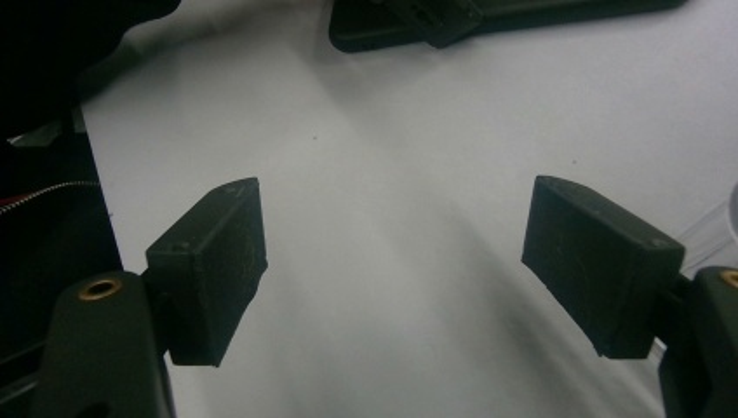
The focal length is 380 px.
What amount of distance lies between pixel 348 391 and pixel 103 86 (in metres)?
0.254

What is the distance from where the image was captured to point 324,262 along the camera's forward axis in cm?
15.5

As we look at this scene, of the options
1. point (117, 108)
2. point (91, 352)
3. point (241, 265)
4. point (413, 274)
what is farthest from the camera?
point (117, 108)

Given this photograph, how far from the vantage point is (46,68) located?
22.1 centimetres

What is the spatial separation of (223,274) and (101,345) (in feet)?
0.084

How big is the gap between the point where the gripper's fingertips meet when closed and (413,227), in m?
0.039

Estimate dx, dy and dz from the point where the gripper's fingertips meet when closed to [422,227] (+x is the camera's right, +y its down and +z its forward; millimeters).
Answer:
(12, 1, 37)

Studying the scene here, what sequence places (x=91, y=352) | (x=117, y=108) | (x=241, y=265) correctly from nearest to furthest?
(x=91, y=352) → (x=241, y=265) → (x=117, y=108)

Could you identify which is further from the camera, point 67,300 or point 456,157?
point 456,157

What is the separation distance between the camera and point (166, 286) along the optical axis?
0.229 feet

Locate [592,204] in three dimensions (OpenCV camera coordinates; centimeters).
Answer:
(4.9, -0.1, 8.3)

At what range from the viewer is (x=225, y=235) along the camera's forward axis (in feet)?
0.259

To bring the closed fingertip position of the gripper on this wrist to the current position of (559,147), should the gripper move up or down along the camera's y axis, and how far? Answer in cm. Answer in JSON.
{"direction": "up", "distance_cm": 3.0}

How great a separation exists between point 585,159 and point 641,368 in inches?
2.85

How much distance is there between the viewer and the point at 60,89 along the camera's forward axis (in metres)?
0.240

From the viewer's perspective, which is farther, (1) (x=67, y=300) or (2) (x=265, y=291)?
(2) (x=265, y=291)

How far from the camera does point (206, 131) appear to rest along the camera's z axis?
20.5 centimetres

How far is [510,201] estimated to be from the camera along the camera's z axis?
0.143m

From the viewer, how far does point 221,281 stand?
0.078 m

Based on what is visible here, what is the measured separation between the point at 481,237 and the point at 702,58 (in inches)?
4.34

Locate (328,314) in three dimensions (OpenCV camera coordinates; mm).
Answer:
(-16, 41, 146)

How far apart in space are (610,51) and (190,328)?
182 millimetres

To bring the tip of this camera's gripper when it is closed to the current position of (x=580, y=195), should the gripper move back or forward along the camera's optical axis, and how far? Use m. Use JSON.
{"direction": "back", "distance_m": 0.025}

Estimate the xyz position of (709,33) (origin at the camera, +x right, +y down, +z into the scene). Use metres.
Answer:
(0.133, -0.068, 0.147)

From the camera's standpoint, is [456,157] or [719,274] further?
[456,157]

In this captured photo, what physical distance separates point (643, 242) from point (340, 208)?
0.114 metres

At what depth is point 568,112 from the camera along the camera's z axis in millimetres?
151
